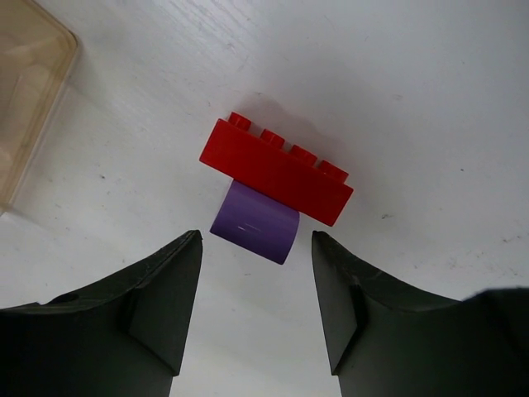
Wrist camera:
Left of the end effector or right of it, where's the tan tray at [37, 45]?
left
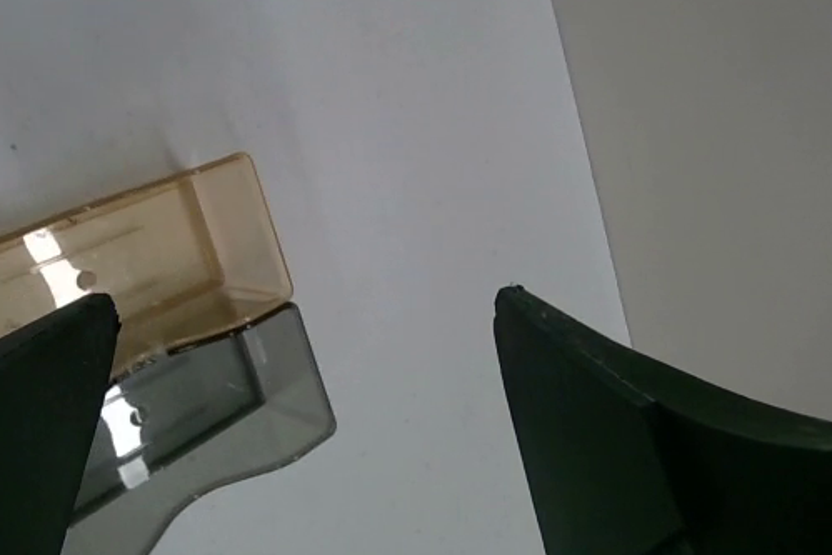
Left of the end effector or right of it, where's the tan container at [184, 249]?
left
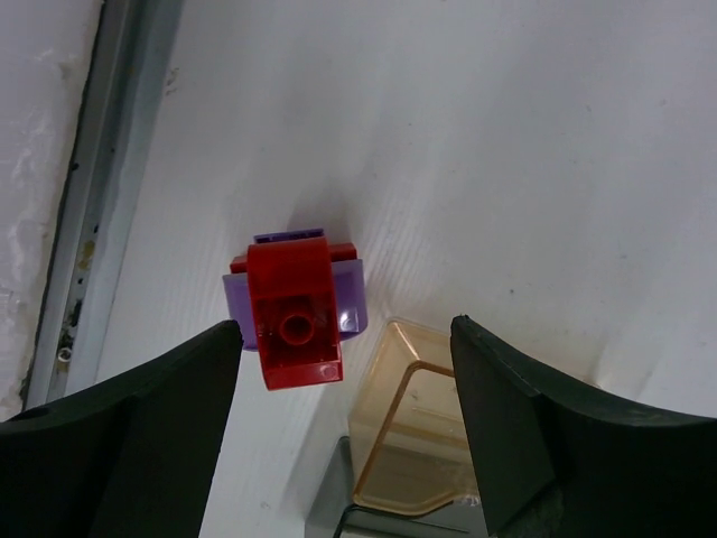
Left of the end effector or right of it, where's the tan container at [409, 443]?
right
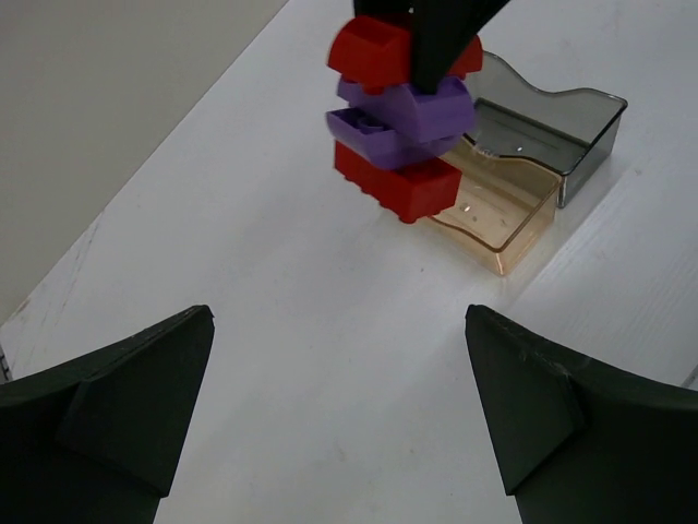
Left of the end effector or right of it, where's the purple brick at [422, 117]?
right
